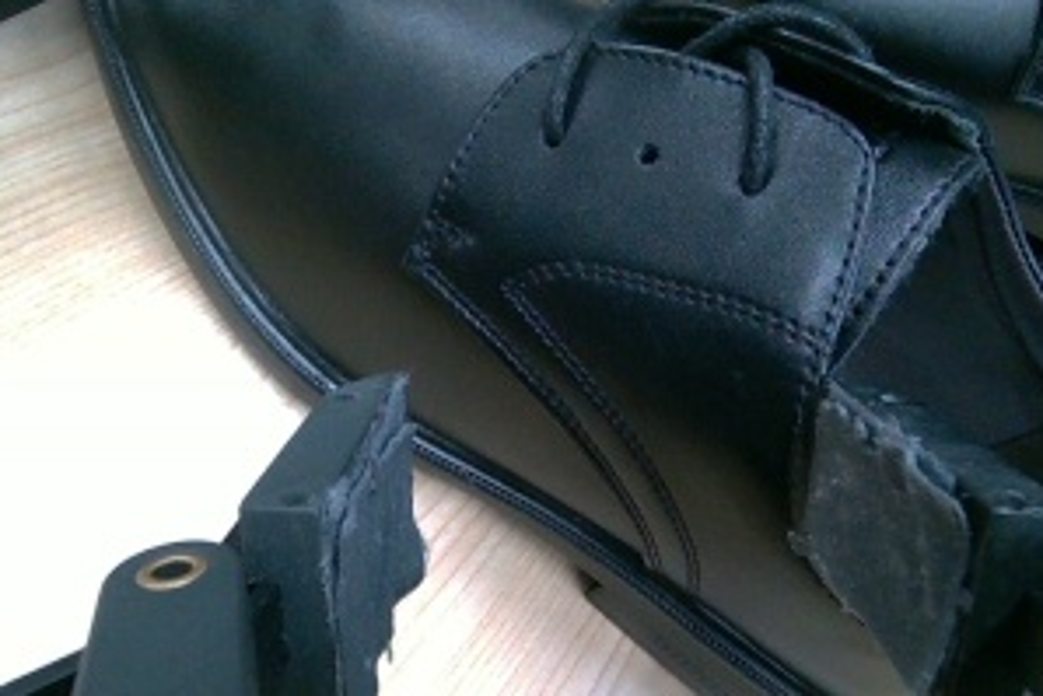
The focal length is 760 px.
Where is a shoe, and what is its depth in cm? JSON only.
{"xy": [621, 215], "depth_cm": 12.3}
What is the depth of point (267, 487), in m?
0.07
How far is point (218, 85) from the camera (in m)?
0.15
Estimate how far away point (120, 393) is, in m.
0.17
